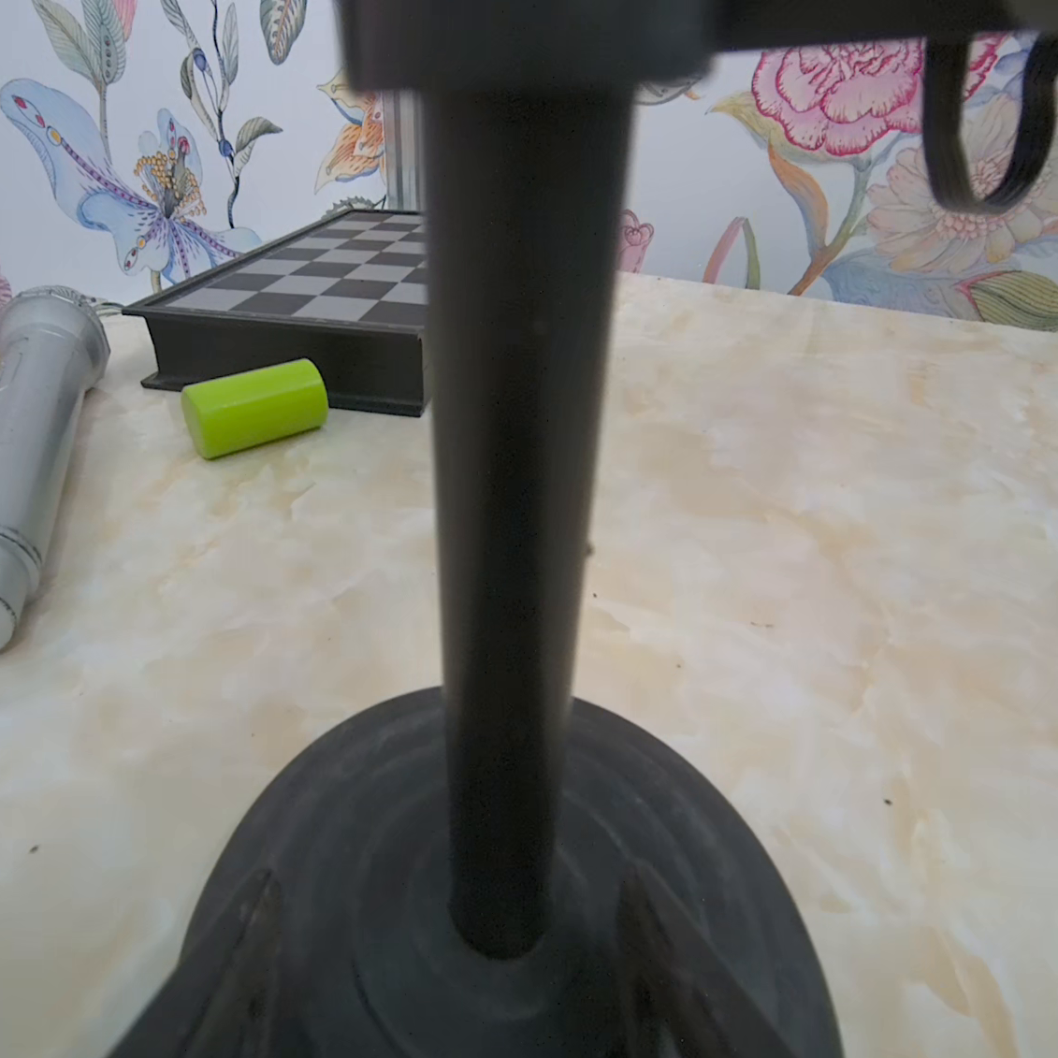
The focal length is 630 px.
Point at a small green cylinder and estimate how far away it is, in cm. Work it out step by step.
Pixel: (256, 408)
Opposite edges: (187, 426), (325, 390)
Size in pixels = sqrt((325 - 187)^2 + (426 - 390)^2) = 143 px
Real size ≈ 6.0 cm
Distance = focal length * real size / size in pixels = 630 * 6.0 / 143 = 26.4 cm
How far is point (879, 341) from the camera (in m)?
0.40
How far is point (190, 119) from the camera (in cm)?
49.8
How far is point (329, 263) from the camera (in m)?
0.41
